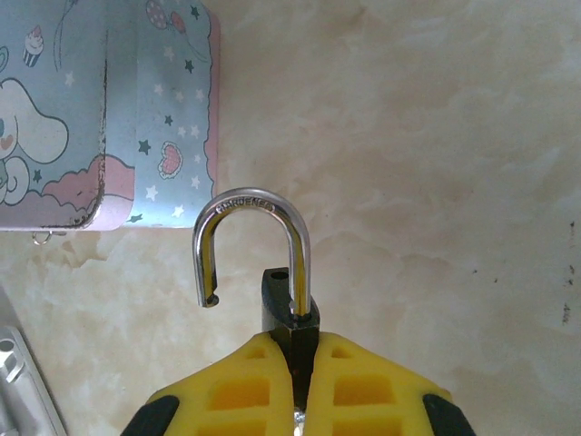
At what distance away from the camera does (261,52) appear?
19.0 cm

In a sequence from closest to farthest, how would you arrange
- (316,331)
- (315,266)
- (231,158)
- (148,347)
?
1. (316,331)
2. (315,266)
3. (231,158)
4. (148,347)

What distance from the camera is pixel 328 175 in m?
0.172

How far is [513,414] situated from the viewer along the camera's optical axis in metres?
0.137

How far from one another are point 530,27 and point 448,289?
10.9cm

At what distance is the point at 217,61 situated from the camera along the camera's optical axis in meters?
0.196

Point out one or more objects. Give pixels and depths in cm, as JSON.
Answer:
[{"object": "tin box", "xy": [110, 109], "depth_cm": 13.2}, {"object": "silver block", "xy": [18, 382], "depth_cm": 24.5}, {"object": "padlock", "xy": [277, 292], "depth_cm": 9.3}]

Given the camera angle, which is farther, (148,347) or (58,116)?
(148,347)

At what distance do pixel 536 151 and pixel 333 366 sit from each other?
0.121m

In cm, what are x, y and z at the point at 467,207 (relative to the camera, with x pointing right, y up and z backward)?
(7.3, 0.6, -14.6)

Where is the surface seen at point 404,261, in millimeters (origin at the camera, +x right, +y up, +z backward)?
(50, -17, -156)

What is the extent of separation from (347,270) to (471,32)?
115 millimetres

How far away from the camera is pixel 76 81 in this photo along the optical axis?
0.449 ft

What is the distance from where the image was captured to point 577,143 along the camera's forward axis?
5.18 inches

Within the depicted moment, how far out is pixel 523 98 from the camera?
5.49 inches

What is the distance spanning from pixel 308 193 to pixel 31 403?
0.239 metres

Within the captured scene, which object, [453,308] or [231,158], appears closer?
[453,308]

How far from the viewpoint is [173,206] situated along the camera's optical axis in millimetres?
169
